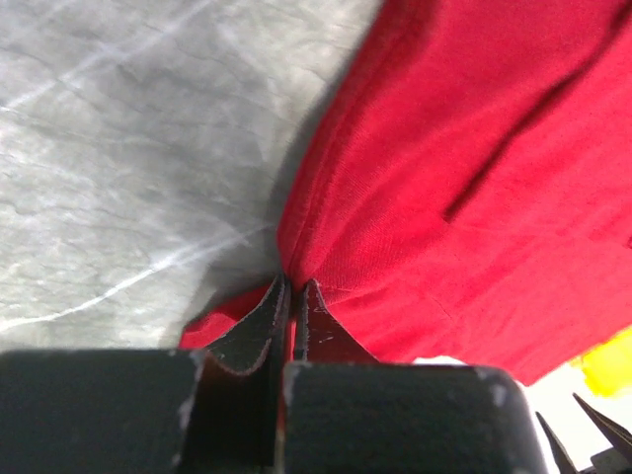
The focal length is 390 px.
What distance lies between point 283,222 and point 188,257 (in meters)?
0.04

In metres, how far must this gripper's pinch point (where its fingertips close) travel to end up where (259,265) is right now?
0.02

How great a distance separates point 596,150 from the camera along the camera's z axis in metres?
0.16

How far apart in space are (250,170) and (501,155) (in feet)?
0.31

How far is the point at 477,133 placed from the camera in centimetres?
13.6

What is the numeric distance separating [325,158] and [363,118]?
0.02m

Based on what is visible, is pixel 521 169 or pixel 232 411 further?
pixel 521 169

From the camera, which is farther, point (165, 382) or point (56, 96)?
point (56, 96)

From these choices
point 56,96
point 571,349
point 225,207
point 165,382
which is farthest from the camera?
point 571,349

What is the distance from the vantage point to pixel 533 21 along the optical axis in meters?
0.11

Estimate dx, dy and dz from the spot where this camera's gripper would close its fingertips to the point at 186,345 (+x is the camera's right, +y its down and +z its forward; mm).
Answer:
(-51, 29, 23)

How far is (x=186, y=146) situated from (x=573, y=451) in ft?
2.09

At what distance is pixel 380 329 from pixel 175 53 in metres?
0.18

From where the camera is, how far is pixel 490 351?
339 mm

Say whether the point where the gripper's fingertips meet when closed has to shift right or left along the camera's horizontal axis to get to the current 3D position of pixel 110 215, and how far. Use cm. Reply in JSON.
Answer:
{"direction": "left", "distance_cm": 5.4}

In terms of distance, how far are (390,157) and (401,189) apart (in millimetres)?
20

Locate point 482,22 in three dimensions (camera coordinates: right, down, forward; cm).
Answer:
(4.6, -5.9, 10.4)

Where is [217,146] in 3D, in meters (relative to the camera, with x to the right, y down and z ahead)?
(-0.027, -0.026, 0.108)

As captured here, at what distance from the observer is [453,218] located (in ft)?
0.54

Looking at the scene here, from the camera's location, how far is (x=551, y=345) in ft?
1.34

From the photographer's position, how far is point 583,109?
0.14 m

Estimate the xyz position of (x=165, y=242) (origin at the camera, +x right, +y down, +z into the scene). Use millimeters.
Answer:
(-49, 1, 127)

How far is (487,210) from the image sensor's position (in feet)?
0.54

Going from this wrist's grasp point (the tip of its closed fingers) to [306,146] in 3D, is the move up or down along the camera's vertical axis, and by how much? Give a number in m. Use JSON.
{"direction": "up", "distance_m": 0.046}

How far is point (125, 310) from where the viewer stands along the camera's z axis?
146 mm

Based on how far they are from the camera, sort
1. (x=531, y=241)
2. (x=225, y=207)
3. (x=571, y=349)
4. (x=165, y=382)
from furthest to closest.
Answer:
(x=571, y=349), (x=531, y=241), (x=225, y=207), (x=165, y=382)

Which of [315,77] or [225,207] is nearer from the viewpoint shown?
[315,77]
